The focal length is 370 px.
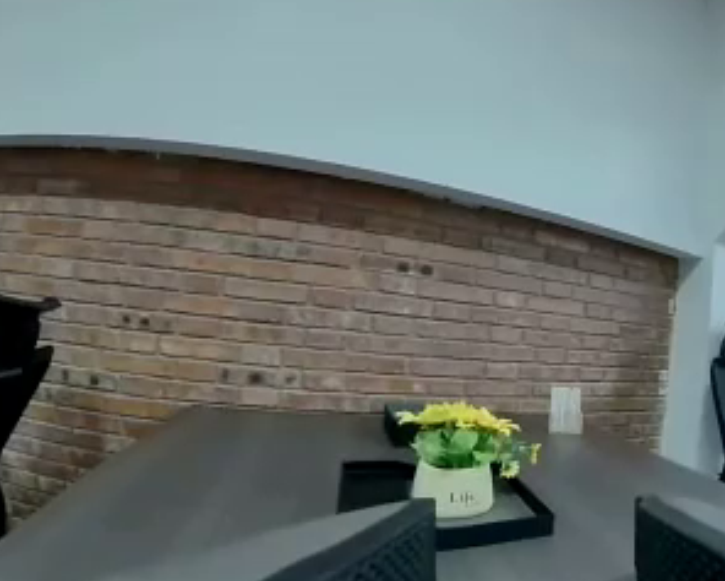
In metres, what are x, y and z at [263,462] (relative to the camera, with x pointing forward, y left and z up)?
(0.723, 0.209, -0.319)

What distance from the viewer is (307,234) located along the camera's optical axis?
1122mm

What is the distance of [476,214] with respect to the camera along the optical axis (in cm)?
113.7

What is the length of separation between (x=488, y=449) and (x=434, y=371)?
60.3 cm

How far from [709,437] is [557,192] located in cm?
111.8

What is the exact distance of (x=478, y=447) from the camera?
1.640ft

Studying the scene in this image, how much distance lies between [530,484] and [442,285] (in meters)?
0.659

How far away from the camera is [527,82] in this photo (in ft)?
3.398

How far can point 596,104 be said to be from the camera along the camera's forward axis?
104.0cm

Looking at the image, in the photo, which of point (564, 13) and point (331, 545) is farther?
point (564, 13)

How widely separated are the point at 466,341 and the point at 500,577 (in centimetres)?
80.7

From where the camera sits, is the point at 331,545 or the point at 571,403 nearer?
the point at 331,545

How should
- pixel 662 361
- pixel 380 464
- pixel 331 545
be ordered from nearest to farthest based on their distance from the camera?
pixel 331 545 → pixel 380 464 → pixel 662 361

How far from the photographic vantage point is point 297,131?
3.293ft

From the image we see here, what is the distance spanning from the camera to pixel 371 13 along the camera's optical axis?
3.388 feet

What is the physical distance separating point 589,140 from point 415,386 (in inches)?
38.69

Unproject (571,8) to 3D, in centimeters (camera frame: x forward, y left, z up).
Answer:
(106.8, -64.8, 109.2)

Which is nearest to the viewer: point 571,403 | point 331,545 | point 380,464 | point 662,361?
point 331,545

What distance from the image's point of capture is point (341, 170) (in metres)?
1.036

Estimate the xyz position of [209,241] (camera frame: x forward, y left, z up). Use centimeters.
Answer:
(111.6, 43.1, 13.6)

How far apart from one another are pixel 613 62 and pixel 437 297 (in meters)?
1.107

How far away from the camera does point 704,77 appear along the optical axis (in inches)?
42.42
